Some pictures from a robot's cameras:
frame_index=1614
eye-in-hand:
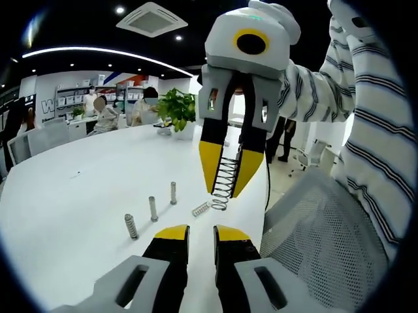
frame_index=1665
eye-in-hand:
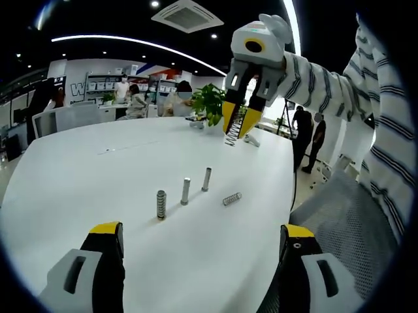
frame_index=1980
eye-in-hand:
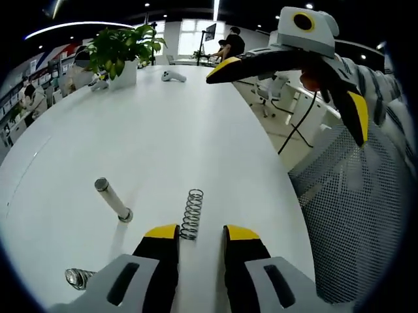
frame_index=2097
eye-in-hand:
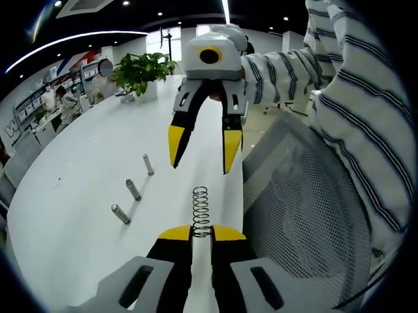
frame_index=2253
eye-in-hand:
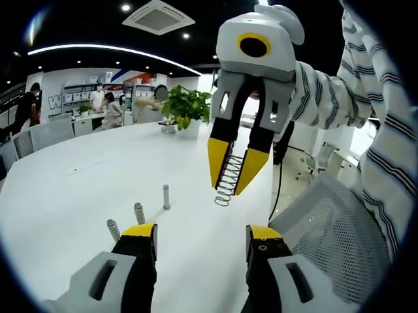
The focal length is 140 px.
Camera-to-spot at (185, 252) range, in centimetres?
around 19.1 cm
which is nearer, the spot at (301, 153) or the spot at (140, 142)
the spot at (140, 142)
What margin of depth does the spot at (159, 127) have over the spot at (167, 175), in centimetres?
around 68.4 cm
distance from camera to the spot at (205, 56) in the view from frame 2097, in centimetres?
around 12.9 cm
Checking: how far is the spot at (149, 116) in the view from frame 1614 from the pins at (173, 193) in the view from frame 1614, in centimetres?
around 160.3 cm
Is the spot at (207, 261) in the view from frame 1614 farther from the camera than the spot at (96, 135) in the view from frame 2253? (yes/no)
no
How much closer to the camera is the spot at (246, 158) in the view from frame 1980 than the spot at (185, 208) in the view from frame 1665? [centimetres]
5.1 cm
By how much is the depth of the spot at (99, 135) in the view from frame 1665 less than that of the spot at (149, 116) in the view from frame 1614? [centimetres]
105.7 cm
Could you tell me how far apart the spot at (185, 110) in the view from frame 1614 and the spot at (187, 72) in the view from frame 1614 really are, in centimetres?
around 587.5 cm
